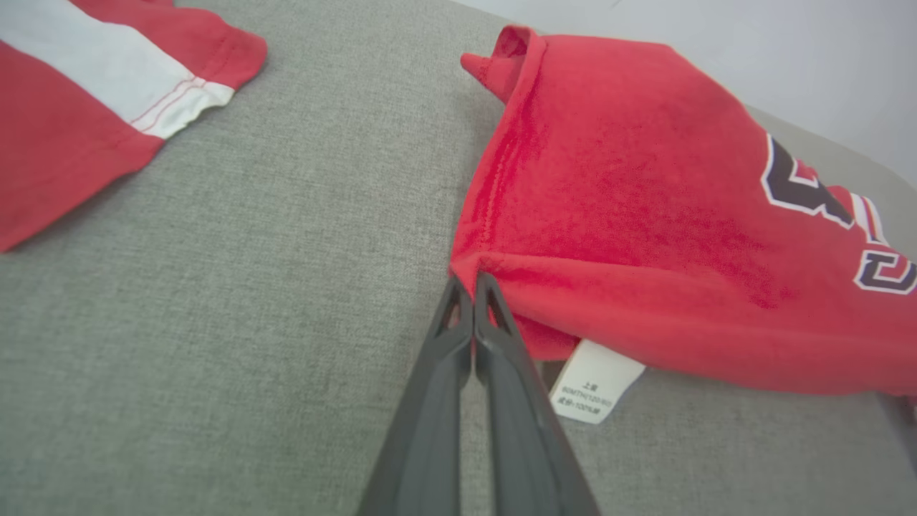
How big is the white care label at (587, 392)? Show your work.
Physical span: about 3.1 cm
Edges: (570, 418), (615, 351)
Span in the image = sqrt((615 - 570)^2 + (418 - 351)^2) = 81 px
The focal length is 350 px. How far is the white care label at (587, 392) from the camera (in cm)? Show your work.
Depth = focal length * physical span / span in the image = 350 * 3.1 / 81 = 13.4 cm
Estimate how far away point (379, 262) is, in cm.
13.8
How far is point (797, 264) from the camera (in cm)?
17.3
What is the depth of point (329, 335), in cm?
12.1
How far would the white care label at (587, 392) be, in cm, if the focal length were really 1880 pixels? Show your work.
Depth = focal length * physical span / span in the image = 1880 * 3.1 / 81 = 72.0 cm
